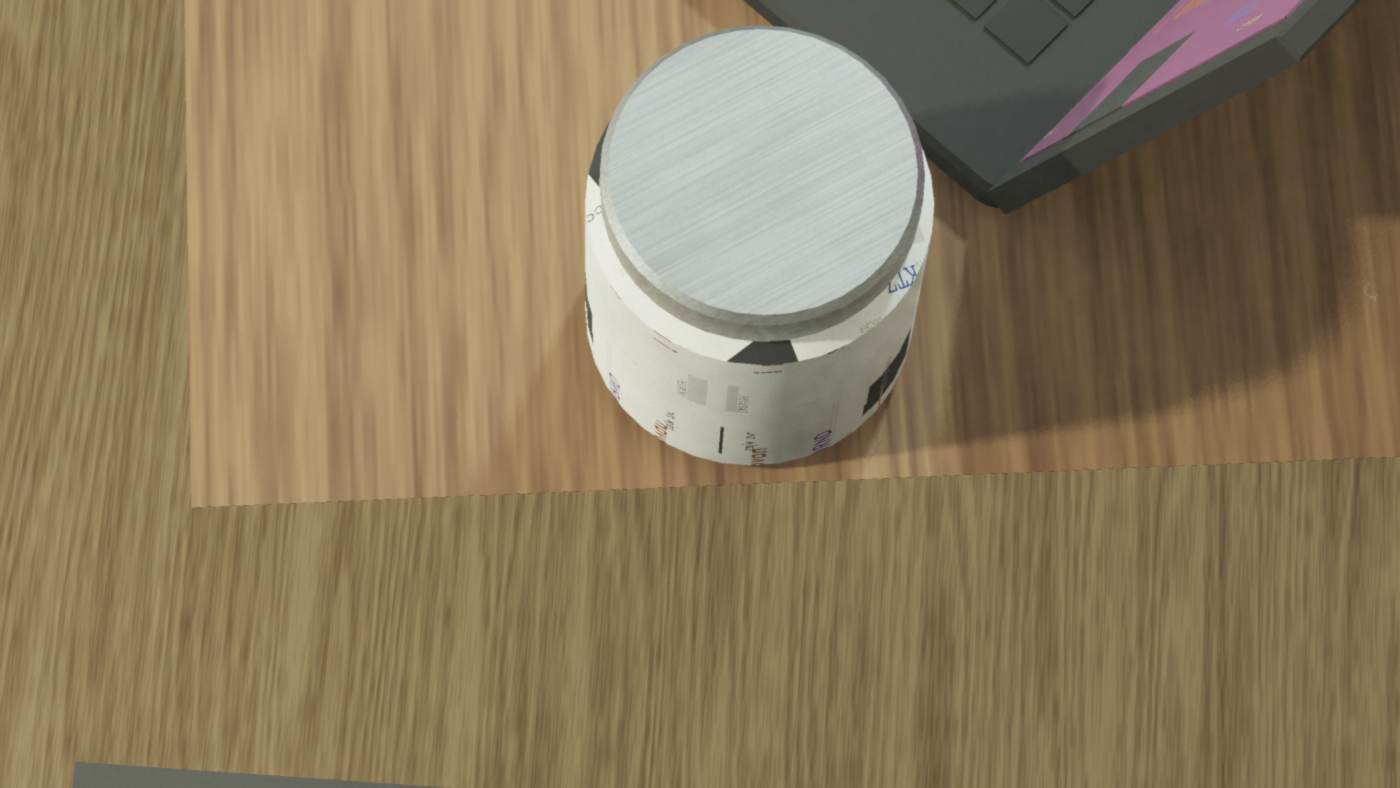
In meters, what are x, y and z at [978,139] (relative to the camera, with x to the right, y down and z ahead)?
(0.074, -0.068, 1.173)

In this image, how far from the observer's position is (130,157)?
213.4 cm

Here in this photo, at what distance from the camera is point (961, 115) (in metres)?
1.18

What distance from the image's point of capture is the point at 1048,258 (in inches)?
46.23

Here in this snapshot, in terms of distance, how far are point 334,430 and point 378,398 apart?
1.4 cm

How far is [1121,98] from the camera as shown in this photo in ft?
3.60

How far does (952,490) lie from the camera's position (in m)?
2.08

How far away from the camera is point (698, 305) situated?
3.477 feet

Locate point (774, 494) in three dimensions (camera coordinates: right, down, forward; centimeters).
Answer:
(3.5, 4.8, 208.2)

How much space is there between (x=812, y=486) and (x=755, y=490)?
2.7 cm

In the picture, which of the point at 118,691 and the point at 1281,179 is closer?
the point at 1281,179

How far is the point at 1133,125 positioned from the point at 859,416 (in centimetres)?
12.2

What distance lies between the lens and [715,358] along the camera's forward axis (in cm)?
107.6

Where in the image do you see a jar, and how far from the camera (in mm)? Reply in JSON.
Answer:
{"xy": [755, 244], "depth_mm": 1065}

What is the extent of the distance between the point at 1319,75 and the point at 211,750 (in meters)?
0.96

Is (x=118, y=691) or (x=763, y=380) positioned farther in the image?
(x=118, y=691)

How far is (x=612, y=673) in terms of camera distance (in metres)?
2.05

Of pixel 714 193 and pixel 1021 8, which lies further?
pixel 1021 8
